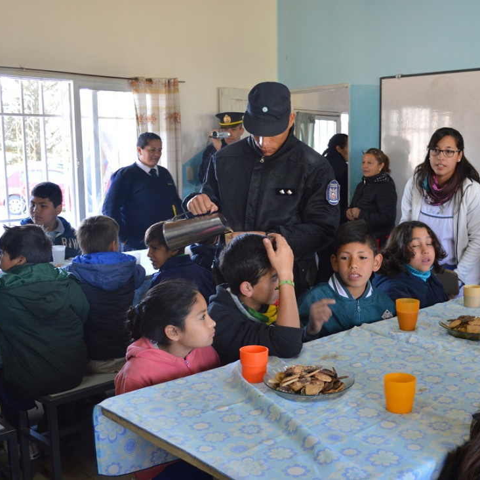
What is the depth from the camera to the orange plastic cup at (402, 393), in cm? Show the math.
Opposite edges: (400, 372), (400, 413)
True size across the view ≈ 9.2 cm
Apparent size = 413 − 372 = 41 px
Focal length ≈ 620 px
Depth = focal length × true size / apparent size = 620 × 9.2 / 41 = 139.1 cm
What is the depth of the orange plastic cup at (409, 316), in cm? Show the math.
Opposite edges: (407, 298), (407, 331)
True size across the view ≈ 11.0 cm
Apparent size = 331 − 298 = 33 px
Depth = focal length × true size / apparent size = 620 × 11.0 / 33 = 206.7 cm
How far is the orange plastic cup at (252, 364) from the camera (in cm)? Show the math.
Opposite edges: (253, 345), (253, 383)
True size across the view ≈ 9.7 cm
Apparent size = 383 − 345 = 38 px
Depth = focal length × true size / apparent size = 620 × 9.7 / 38 = 158.3 cm
